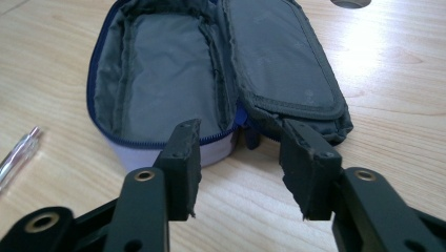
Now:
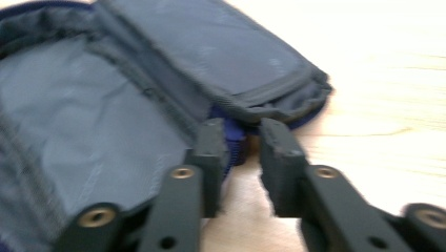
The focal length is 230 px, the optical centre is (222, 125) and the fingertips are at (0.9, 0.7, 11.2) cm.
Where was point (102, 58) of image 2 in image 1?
[204, 37]
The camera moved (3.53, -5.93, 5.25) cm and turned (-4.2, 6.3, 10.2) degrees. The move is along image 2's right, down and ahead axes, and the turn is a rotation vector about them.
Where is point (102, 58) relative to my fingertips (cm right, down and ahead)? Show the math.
Match in image 1: (204, 37)
Lens distortion: small
Corrected for the turn = (204, 37) rotated by (4.2, -6.3, -10.2) degrees = (160, 22)
Parallax in x = 160 - 102 = 58 px
Pixels from centre = 160 - 222 = -62 px
Depth = (focal length * move right - pixels from centre * move ahead) / parallax = (230 * 3.53 - (-62) * 5.25) / 58 = (811.9 - (-325.5)) / 58 = 1137.4 / 58 = 19.6 cm
Right of the camera: about -10.3 cm
Down from the camera: about -5.9 cm
Offset = (right, down, depth) - fingertips = (-10.3, -5.9, 19.6) - (0.9, 0.7, 11.2) = (-11.2, -6.6, 8.4) cm
Between the fingers? no
